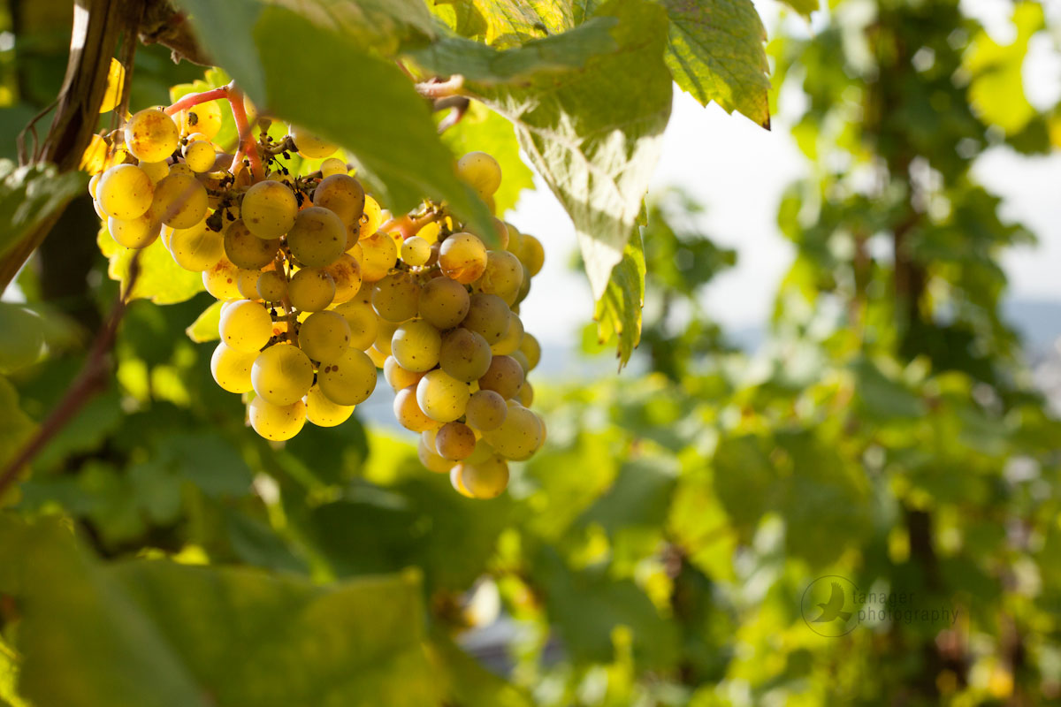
The grape stem at (239, 118) has a depth from the camera of 27.8 cm.
From the lens, the bunch of yellow grapes is about 28.7 cm away.
Seen from the camera, the point at (377, 128) lies at a depth of 21.0 cm.
In this image, the depth of the point at (270, 281) is roughly 28.0 cm.
The Euclidean distance from the bunch of yellow grapes at (338, 292) to the grape stem at (239, 118) measures 4.8 cm.
The camera sees the point at (484, 292) at a depth of 31.0 cm.
From the viewpoint of this photo, the point at (637, 164) is 25.2 cm away.
